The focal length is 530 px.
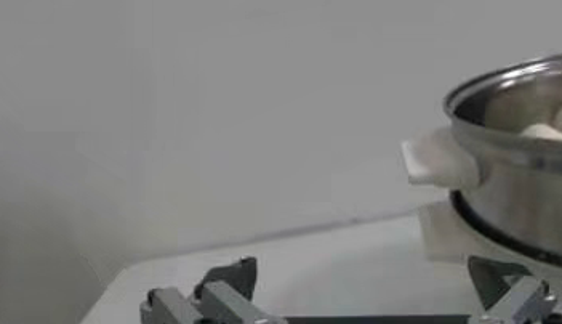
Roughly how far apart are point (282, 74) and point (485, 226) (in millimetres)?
416

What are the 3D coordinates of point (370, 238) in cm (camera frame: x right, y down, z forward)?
(11.9, 9.9, 68.8)

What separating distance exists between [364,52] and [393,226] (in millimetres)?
236

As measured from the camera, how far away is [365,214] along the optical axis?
0.738 meters

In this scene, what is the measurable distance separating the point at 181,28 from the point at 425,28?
309mm

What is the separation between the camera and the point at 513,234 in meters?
0.296

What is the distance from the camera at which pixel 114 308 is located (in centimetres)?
65.9

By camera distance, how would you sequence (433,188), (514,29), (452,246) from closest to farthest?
(452,246) → (514,29) → (433,188)

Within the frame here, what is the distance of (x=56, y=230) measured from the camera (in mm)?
779

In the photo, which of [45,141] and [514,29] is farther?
[45,141]

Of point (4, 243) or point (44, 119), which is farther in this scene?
point (4, 243)

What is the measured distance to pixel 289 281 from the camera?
62.8cm

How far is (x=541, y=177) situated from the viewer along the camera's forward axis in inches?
10.42

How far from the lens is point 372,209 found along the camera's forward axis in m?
0.735

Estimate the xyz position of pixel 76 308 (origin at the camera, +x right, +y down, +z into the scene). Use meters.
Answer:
(-0.301, 0.216, 0.821)

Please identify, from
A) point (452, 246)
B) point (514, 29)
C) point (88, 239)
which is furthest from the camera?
point (88, 239)

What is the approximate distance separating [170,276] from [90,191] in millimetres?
168

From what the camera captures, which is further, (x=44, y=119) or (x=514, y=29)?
(x=44, y=119)

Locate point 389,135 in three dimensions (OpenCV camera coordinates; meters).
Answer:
(0.148, -0.036, 0.699)

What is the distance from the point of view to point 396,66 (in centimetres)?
67.0

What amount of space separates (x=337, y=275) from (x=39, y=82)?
454 mm

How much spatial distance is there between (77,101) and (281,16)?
289 millimetres

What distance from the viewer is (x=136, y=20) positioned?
676 millimetres
